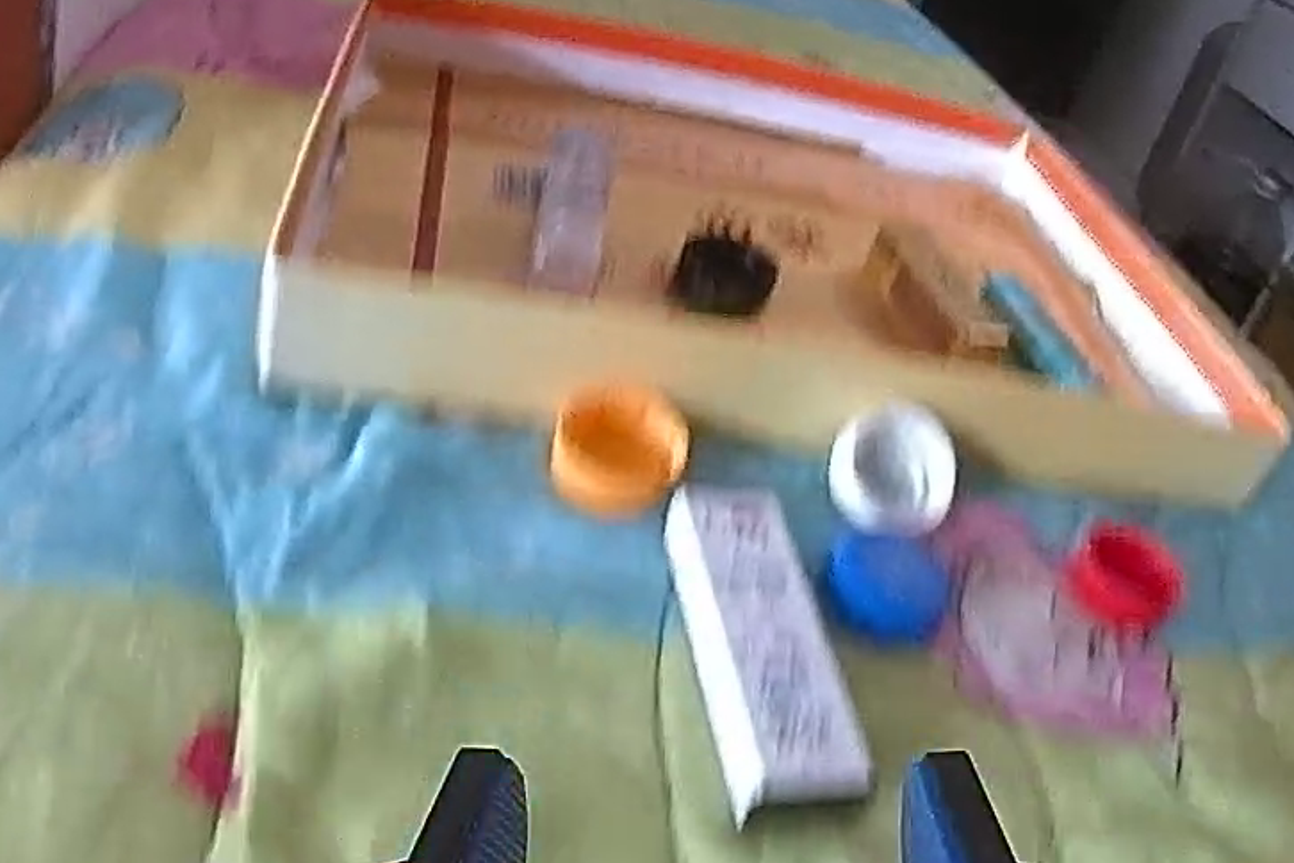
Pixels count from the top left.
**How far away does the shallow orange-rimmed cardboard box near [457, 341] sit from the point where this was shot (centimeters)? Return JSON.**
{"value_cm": 24.4}

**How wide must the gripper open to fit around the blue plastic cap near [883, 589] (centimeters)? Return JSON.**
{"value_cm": 3.1}

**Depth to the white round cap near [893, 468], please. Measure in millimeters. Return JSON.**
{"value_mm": 278}

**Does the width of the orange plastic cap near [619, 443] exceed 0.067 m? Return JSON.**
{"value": false}

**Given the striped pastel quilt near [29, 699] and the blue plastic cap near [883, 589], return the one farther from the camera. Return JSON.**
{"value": "blue plastic cap"}

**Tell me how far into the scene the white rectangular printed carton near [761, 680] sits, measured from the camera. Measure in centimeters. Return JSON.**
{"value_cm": 21.0}

